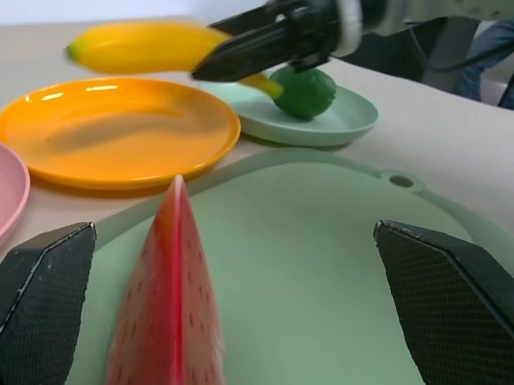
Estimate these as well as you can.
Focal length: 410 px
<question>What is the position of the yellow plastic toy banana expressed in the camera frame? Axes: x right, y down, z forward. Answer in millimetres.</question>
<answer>-40, -94, 251</answer>
